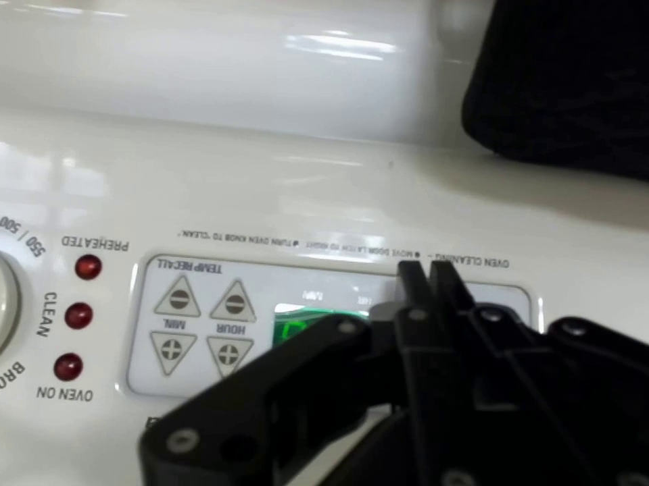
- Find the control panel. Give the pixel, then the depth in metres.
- (262, 290), 0.183 m
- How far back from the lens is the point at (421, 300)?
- 0.137 m.
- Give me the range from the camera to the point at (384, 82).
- 0.288 m.
